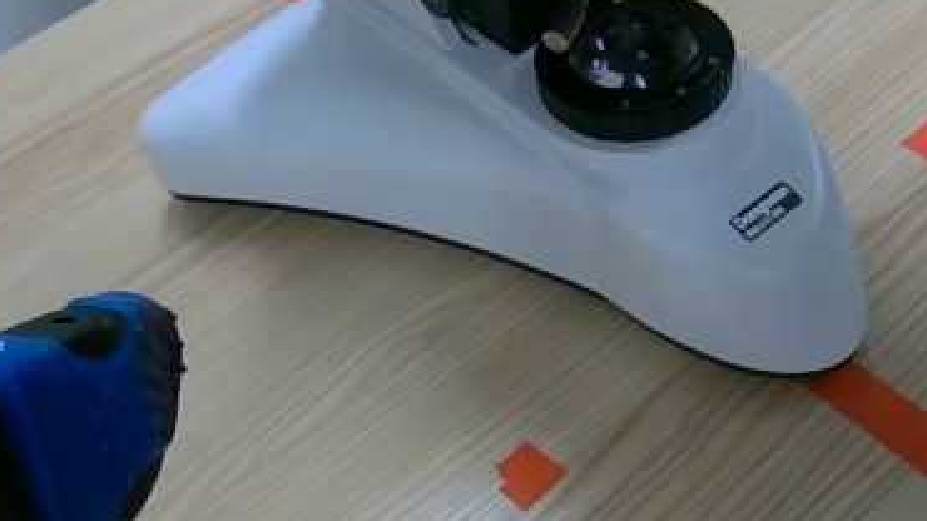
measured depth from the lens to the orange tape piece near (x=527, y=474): 33 cm
